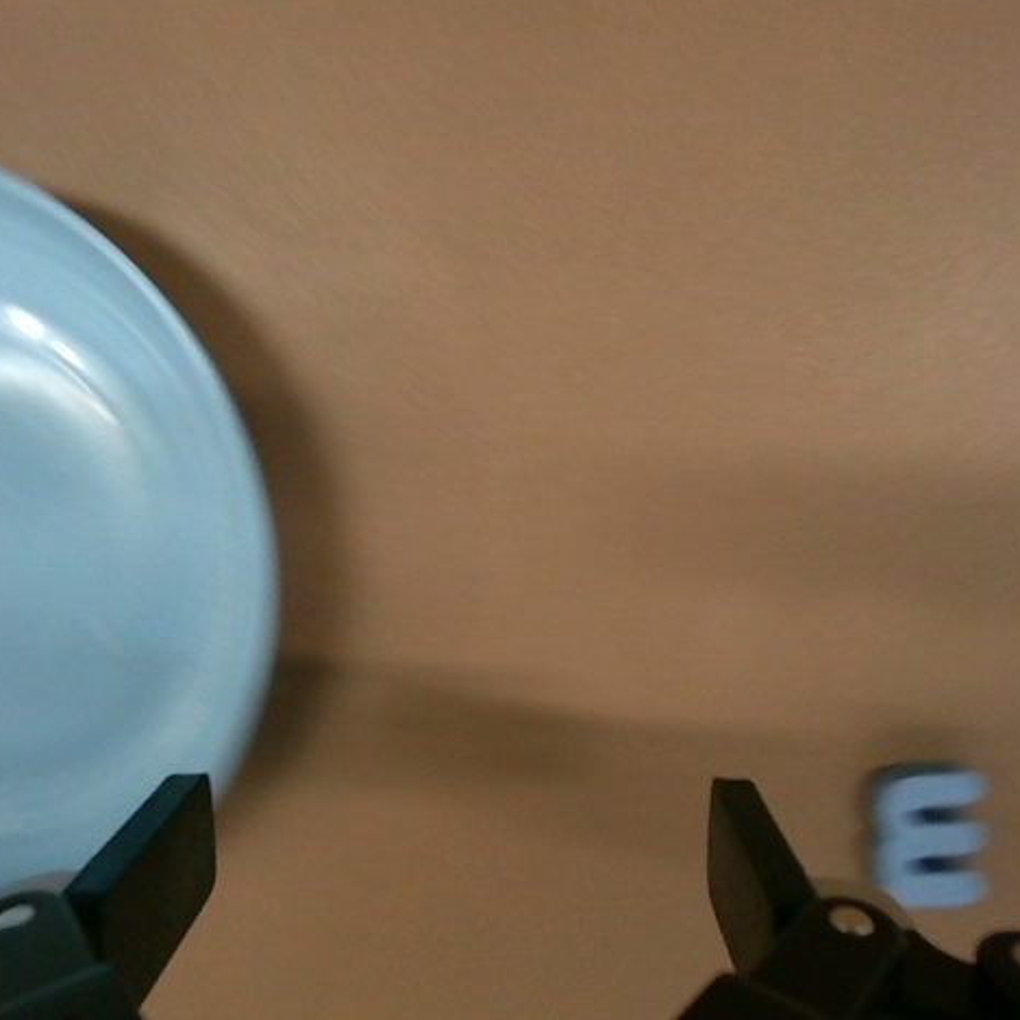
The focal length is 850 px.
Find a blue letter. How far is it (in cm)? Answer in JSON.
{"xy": [931, 831], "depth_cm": 21.5}
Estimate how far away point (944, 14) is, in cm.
19.5
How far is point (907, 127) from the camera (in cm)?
19.9
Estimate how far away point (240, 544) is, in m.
0.206
